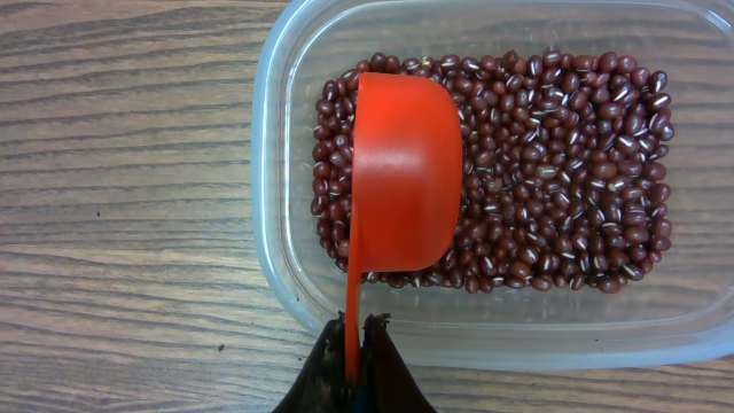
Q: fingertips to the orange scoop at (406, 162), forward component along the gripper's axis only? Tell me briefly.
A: 0.7 inches.
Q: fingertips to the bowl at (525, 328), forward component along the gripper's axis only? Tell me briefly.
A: 2.5 inches.
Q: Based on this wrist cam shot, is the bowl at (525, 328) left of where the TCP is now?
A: No
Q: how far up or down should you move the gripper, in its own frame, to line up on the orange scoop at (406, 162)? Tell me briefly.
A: About 1.7 inches up.
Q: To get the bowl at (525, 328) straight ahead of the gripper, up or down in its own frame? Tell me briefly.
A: You'd move down.
